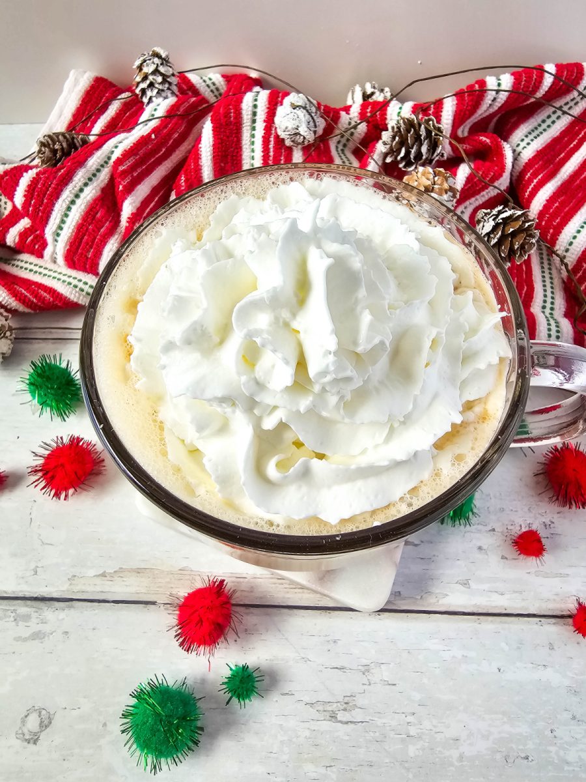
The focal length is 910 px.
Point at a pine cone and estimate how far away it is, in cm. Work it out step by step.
Position in the image: (508, 231)
Opposite edges: (480, 210), (532, 249)
Span in pixels = sqrt((532 - 480)**2 + (249 - 210)**2) = 65 px
Real span ~ 2.0 cm
Depth = focal length * real span / span in pixels = 910 * 2.0 / 65 = 28.0 cm
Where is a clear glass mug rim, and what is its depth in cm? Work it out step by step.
Position in the image: (333, 539)
Opposite edges: (92, 423), (527, 382)
Span in pixels = sqrt((527 - 92)**2 + (423 - 382)**2) = 437 px
Real span ~ 10.2 cm
Depth = focal length * real span / span in pixels = 910 * 10.2 / 437 = 21.2 cm
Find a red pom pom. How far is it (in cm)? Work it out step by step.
Position in the image: (204, 618)
Opposite edges: (189, 652), (222, 579)
Span in pixels = sqrt((222 - 189)**2 + (652 - 579)**2) = 80 px
Real span ~ 2.2 cm
Depth = focal length * real span / span in pixels = 910 * 2.2 / 80 = 25.0 cm
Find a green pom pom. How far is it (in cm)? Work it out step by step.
Position in the image: (161, 723)
Opposite edges: (153, 773), (165, 679)
Span in pixels = sqrt((165 - 153)**2 + (773 - 679)**2) = 95 px
Real span ~ 2.5 cm
Depth = focal length * real span / span in pixels = 910 * 2.5 / 95 = 23.9 cm
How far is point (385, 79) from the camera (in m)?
0.302
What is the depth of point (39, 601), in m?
0.262
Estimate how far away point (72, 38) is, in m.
0.295
